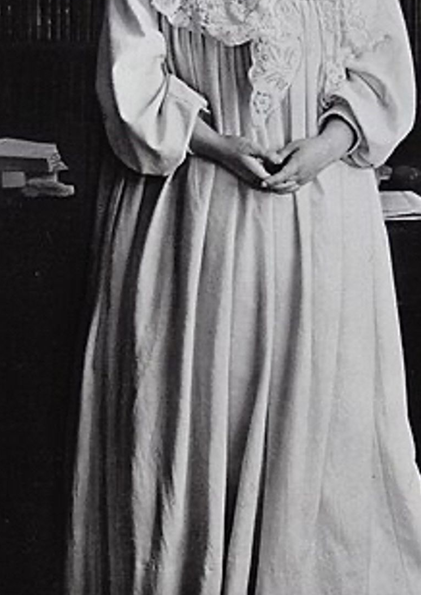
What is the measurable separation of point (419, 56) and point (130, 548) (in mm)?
891

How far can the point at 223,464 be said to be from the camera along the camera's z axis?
6.70ft

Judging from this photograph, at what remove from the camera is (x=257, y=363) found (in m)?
2.04

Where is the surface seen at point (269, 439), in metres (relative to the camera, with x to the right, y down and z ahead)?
(0.08, 0.19, 2.05)

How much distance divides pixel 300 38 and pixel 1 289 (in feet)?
2.16

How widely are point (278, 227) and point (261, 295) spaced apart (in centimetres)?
9

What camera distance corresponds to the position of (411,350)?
2.23 metres

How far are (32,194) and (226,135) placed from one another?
0.40 meters

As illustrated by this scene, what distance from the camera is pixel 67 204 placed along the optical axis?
2.25m

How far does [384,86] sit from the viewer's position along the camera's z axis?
2066mm

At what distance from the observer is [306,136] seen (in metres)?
2.02

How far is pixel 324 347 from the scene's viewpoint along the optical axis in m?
2.06

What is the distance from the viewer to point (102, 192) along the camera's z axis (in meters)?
2.08

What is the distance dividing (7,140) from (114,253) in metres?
0.42

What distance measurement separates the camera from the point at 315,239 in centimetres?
204

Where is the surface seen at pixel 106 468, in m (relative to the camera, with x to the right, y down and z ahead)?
(-0.15, 0.24, 2.12)

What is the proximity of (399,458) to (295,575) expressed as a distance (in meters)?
0.23

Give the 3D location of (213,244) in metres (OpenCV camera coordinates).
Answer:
(0.00, -0.07, 2.02)
